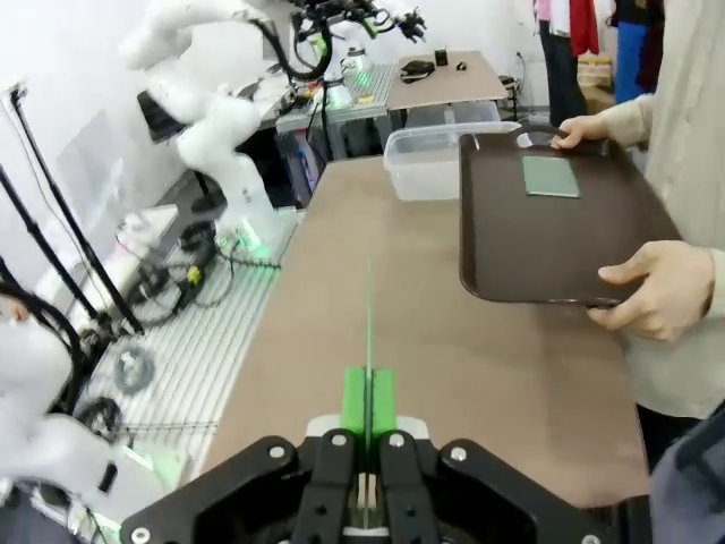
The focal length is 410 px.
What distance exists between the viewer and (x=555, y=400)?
1.592 ft

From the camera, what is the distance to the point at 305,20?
24.14 inches

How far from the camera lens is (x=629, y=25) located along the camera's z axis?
1373mm

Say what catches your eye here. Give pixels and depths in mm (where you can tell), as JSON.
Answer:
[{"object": "clear box", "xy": [436, 158]}, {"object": "dark brown tray", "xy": [543, 248], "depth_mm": 448}]

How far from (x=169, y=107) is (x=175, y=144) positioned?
2.647m

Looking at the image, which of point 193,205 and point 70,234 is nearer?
point 70,234

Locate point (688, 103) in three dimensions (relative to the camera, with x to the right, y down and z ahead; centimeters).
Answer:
(40.8, -22.7, 35.1)

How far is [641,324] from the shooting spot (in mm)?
327

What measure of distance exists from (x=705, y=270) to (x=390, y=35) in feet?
9.809

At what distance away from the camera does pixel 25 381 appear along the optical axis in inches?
15.00

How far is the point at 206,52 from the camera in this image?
2828 millimetres

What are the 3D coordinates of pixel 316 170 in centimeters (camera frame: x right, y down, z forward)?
(-27.7, -69.1, 237.9)

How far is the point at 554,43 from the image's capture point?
202.1 cm

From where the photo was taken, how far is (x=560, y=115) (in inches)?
95.87

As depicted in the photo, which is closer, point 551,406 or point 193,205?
point 551,406

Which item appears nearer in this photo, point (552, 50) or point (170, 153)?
point (552, 50)

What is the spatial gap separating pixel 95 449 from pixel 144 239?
2.984 feet

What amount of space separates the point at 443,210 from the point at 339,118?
1267 millimetres
